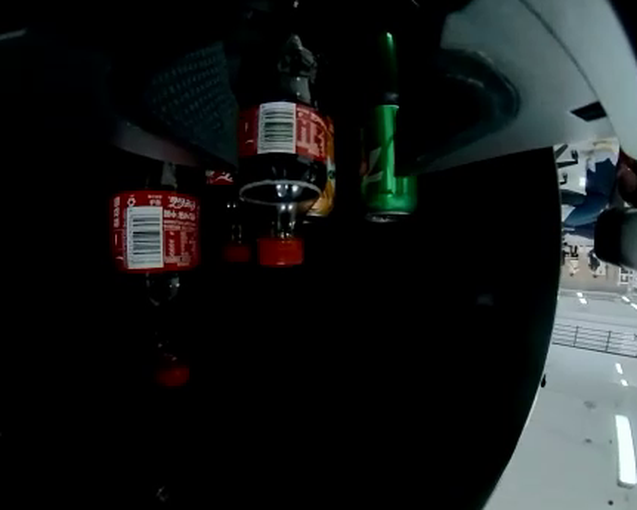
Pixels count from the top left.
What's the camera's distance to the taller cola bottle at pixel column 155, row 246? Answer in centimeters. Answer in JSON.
{"estimate_cm": 11.1}

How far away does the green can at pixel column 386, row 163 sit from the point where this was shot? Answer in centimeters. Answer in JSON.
{"estimate_cm": 19.2}

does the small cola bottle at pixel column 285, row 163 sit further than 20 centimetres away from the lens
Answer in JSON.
{"estimate": false}

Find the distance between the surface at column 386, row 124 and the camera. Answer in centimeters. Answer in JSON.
{"estimate_cm": 19.4}

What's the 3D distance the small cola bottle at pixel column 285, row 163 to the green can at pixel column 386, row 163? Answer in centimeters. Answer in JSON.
{"estimate_cm": 11.1}

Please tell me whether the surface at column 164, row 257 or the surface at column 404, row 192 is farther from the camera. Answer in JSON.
{"estimate": "surface at column 404, row 192"}

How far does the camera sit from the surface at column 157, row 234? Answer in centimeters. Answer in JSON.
{"estimate_cm": 11.1}

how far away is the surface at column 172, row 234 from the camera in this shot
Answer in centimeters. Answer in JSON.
{"estimate_cm": 11.8}

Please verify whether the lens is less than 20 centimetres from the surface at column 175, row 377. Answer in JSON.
{"estimate": true}

